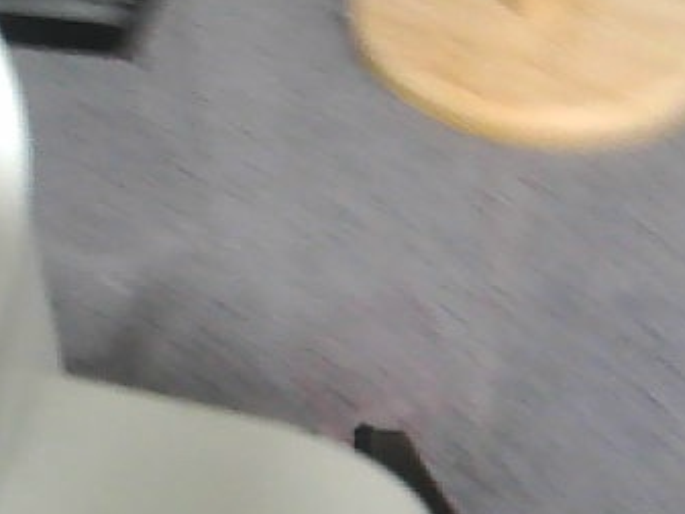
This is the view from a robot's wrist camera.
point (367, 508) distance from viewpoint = 7 cm
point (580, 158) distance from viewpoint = 33 cm
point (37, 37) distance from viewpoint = 38 cm
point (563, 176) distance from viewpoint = 32 cm
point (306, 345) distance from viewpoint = 27 cm
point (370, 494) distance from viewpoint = 7 cm
